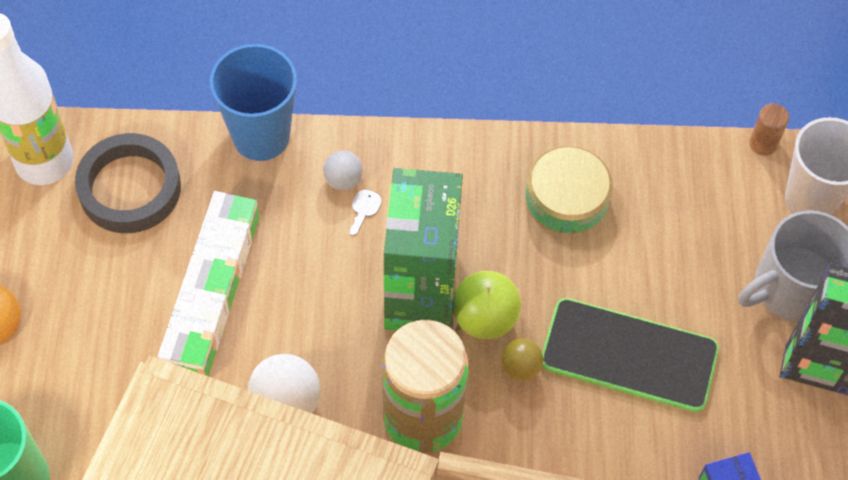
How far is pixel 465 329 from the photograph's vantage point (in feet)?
4.89

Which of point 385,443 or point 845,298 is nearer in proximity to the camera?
point 385,443

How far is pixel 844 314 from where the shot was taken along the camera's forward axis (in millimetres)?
1363

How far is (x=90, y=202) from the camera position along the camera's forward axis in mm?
1552

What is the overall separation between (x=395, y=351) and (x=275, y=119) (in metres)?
0.30

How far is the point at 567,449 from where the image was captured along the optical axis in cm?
146.6

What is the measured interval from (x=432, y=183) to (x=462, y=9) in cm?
119.2

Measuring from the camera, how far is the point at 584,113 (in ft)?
8.10

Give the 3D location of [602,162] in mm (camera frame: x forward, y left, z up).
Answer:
(1573, -179, 78)

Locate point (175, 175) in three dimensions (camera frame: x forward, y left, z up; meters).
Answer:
(1.568, 0.248, 0.064)

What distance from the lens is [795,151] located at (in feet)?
4.95

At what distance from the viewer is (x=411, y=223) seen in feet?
4.56

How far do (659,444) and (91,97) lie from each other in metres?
1.31

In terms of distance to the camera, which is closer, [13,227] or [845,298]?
[845,298]

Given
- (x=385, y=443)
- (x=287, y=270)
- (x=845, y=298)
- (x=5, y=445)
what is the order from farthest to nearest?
1. (x=287, y=270)
2. (x=5, y=445)
3. (x=845, y=298)
4. (x=385, y=443)

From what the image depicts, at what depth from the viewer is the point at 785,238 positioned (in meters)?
1.54

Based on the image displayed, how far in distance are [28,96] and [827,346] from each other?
769 millimetres

